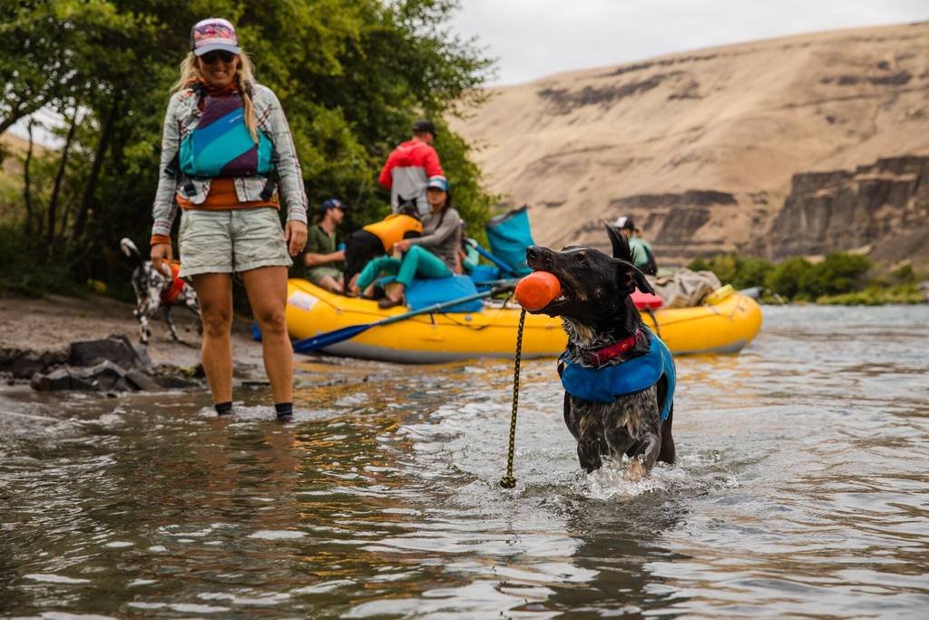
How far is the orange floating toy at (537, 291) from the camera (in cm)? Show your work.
Edges: (514, 291), (560, 291)
True span: about 20.0 cm
Apparent span = 560 - 514 = 46 px
Focal length: about 890 px
Depth = focal length * true span / apparent span = 890 * 20.0 / 46 = 387.0 cm
